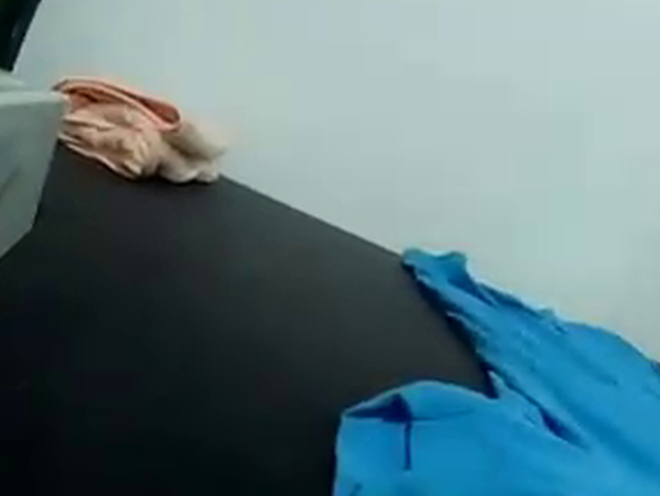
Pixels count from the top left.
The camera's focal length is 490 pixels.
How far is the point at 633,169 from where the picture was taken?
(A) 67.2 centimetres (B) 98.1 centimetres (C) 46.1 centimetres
A
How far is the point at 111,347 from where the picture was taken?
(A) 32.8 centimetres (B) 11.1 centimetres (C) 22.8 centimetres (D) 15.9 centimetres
D
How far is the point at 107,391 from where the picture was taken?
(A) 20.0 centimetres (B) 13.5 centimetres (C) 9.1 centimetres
B
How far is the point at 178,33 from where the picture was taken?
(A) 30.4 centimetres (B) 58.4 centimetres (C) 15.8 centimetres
B
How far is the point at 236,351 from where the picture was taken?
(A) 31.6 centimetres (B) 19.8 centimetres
B
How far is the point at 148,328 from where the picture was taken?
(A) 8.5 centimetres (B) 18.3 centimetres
B
